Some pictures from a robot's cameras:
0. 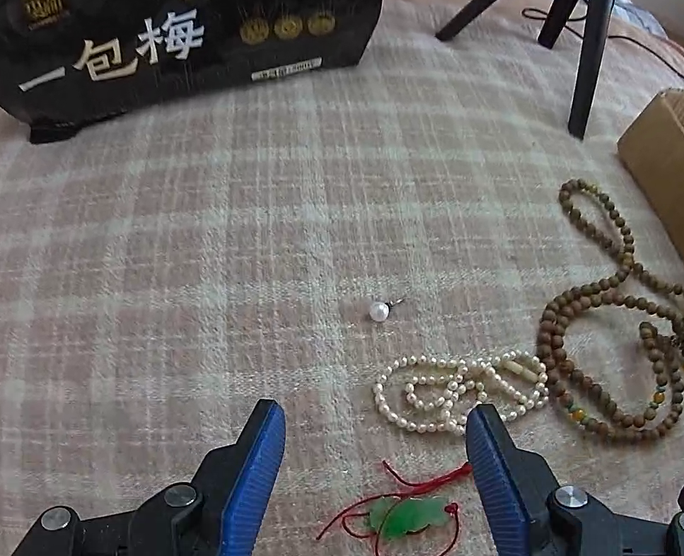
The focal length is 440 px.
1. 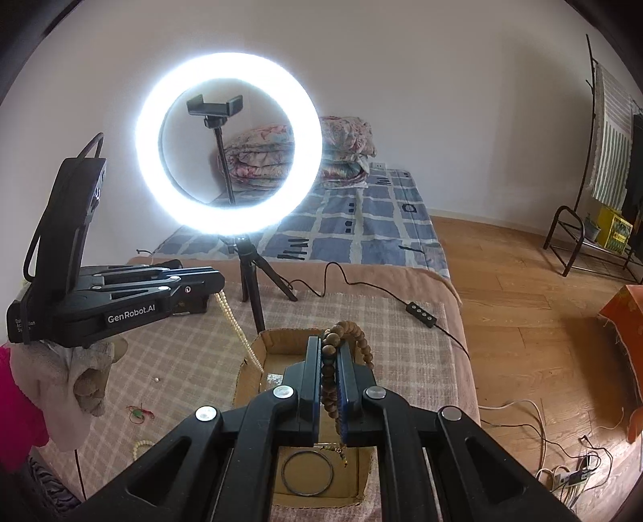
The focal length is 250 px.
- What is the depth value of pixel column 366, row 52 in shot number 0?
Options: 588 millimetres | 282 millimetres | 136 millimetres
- 282 millimetres
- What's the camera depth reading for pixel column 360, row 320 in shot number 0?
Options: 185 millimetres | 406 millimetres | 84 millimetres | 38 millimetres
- 185 millimetres
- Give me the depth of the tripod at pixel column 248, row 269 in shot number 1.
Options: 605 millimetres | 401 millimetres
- 401 millimetres
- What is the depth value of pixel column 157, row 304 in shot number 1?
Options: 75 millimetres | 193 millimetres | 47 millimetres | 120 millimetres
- 120 millimetres
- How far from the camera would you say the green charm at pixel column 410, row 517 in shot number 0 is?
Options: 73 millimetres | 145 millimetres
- 145 millimetres
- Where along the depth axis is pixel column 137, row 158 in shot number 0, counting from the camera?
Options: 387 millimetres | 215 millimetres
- 215 millimetres
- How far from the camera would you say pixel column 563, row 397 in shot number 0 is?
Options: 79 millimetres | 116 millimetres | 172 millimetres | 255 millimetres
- 172 millimetres
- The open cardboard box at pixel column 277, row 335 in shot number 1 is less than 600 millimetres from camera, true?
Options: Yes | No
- Yes
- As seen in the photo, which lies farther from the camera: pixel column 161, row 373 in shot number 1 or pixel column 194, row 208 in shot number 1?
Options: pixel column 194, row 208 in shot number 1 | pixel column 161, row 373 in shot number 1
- pixel column 161, row 373 in shot number 1
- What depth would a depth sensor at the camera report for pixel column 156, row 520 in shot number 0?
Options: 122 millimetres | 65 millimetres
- 65 millimetres
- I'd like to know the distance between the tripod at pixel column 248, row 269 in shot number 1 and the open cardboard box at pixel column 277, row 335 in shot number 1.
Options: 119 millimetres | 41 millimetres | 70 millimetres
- 119 millimetres
